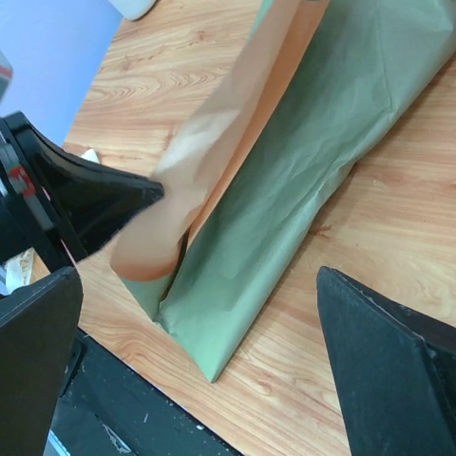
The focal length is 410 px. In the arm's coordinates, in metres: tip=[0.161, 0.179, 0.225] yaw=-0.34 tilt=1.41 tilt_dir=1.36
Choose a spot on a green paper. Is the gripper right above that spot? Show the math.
Green paper: at (383, 45)
Where the gripper would land: (377, 359)
Offset right in the image ~ 0.071 m
Offset up in the image ~ 0.233 m
Image right, in the arm's axes = (cos(yaw), sin(yaw)) = (cos(-0.34), sin(-0.34)) = (0.943, -0.333)
Image up, in the arm's axes = (-sin(yaw), cos(yaw)) = (0.333, 0.943)
Move = offset right * image right + offset up * image up = 0.071 * (0.943, -0.333) + 0.233 * (0.333, 0.943) = (0.145, 0.196) m
Goal = tip + move = (0.161, 0.179) + (0.145, 0.196) = (0.306, 0.375) m
Distance to move = sqrt(0.145**2 + 0.196**2) = 0.244 m
Lined up (within 0.02 m)? 0.244 >= 0.02, so no
